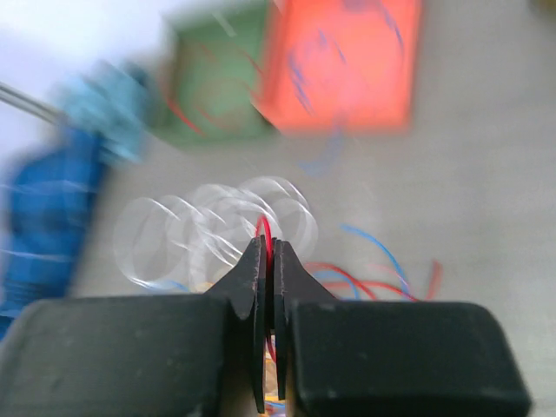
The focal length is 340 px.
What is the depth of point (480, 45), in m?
0.388
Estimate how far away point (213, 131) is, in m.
0.457
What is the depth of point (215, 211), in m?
0.497
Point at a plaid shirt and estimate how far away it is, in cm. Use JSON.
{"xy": [53, 193], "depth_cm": 57.3}
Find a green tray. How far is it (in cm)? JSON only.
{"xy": [215, 74], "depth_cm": 56.2}
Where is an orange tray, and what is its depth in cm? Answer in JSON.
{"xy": [340, 62], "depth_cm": 46.0}
